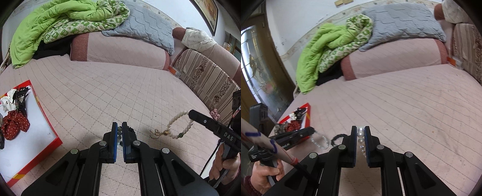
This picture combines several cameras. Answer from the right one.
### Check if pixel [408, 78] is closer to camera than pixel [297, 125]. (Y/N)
N

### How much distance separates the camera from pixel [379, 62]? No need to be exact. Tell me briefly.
Somewhere near 554 millimeters.

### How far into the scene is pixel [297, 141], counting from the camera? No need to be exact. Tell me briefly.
Roughly 139 millimeters from the viewpoint.

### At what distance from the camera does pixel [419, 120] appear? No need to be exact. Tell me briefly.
Approximately 218 millimeters.

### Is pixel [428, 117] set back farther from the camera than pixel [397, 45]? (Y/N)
N

